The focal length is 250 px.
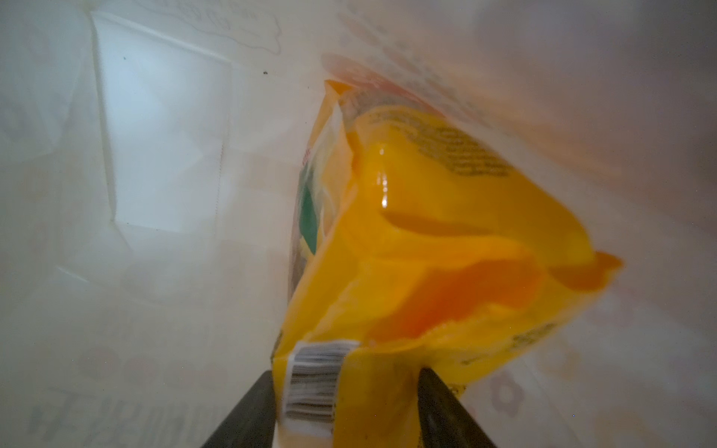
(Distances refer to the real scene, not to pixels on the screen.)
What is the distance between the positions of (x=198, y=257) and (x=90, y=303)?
6.3 cm

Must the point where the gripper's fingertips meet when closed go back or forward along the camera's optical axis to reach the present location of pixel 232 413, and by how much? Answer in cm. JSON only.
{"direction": "back", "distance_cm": 2.5}

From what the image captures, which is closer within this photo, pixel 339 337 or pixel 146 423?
pixel 339 337

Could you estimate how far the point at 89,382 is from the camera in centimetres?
14.0

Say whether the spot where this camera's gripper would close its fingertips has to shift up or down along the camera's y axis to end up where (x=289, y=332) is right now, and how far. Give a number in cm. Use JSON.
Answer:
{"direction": "up", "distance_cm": 2.1}

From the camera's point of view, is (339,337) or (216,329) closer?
(339,337)

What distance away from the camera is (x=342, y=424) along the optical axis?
0.085 meters

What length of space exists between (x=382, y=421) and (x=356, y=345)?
1.18 inches

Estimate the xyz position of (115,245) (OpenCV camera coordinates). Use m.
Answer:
(-0.158, 0.004, 0.172)

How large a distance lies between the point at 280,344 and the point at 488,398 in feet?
0.679

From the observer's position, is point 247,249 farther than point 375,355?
Yes

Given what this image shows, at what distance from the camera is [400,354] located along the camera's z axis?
8.5 centimetres

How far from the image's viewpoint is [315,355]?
0.081 metres

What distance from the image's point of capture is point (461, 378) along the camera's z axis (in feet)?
0.326

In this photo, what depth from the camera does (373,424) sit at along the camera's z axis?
8.7 centimetres

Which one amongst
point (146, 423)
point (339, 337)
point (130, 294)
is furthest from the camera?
point (130, 294)

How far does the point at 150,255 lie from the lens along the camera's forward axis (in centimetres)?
17.6

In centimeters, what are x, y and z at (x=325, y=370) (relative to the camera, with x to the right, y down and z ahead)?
(-0.7, 4.0, 8.1)

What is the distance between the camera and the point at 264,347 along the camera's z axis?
17.3 centimetres

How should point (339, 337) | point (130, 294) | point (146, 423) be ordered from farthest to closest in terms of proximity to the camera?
point (130, 294) → point (146, 423) → point (339, 337)

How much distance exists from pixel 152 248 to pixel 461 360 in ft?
0.665

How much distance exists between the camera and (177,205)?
0.195m

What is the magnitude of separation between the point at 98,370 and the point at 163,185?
12.1 centimetres

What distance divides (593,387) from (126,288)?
409 mm

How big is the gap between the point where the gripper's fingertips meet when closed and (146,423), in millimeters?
129

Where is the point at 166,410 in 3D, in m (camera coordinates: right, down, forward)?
(-0.105, 0.093, 0.145)

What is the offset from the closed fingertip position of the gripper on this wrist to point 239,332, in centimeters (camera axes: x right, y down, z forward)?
(-7.3, 1.0, 7.9)
